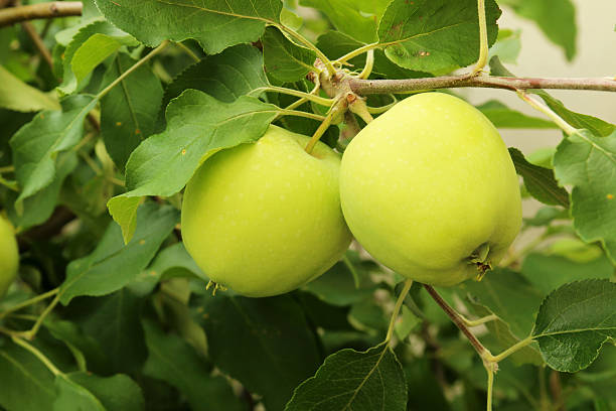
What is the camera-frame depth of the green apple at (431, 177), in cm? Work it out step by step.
Opposite edges: (429, 92), (429, 284)
True span across the view ≈ 7.5 cm
Span in pixels = 284 - 92 = 192 px
Focal length ≈ 1840 px
Distance = focal length × true span / span in pixels = 1840 × 7.5 / 192 = 71.9 cm
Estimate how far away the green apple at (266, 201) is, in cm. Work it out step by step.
Opposite edges: (271, 125), (270, 296)
True span across the view ≈ 6.9 cm
Span in pixels = √((271 - 270)² + (296 - 125)²) = 171 px
Distance = focal length × true span / span in pixels = 1840 × 6.9 / 171 = 74.2 cm
